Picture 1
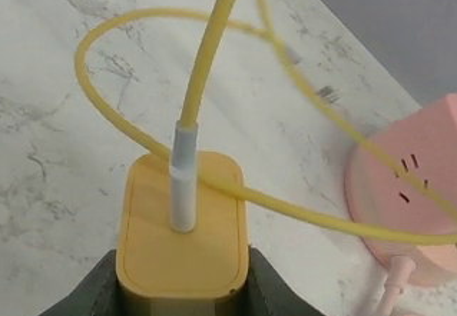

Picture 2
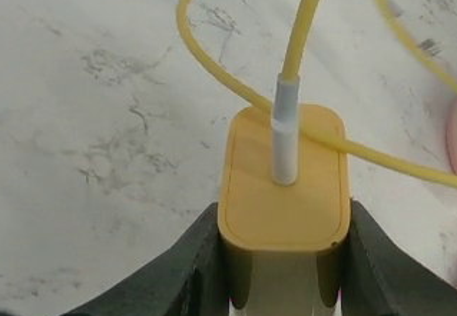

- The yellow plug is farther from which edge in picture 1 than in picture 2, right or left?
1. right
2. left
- 1. right
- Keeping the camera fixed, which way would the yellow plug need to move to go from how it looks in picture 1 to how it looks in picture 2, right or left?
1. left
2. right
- 2. right
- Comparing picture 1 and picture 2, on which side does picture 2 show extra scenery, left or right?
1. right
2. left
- 2. left
